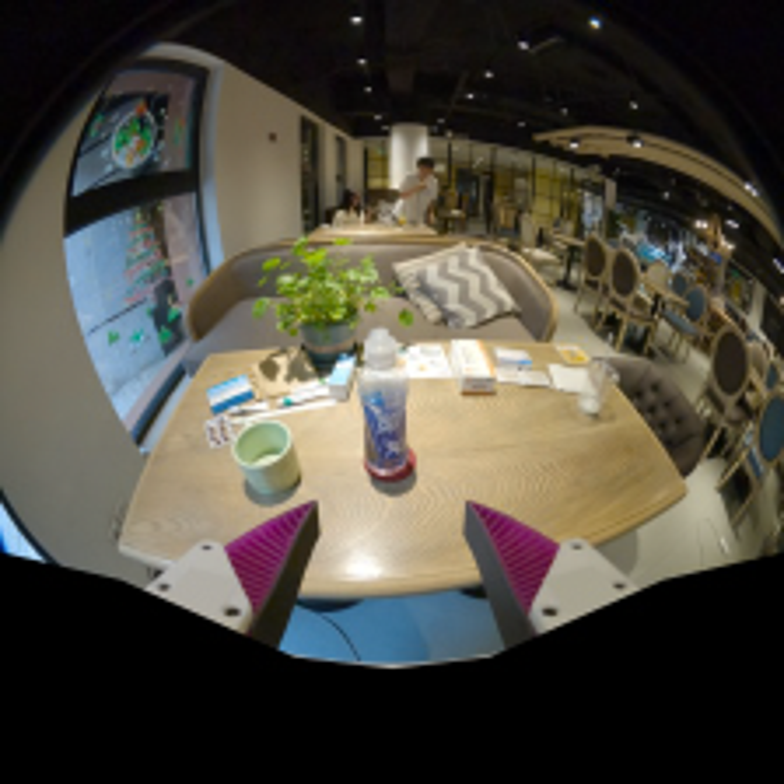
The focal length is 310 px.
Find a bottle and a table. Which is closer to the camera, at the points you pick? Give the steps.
Bottle: pixel (386, 425), depth ≈ 41.4 cm
Table: pixel (526, 474), depth ≈ 48.9 cm
Compare the depths: 41.4 < 48.9
Answer: bottle
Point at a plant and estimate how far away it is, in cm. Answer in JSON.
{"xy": [327, 302], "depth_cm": 62.8}
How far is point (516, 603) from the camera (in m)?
0.07
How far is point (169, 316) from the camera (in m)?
1.30
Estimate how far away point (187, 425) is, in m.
0.56
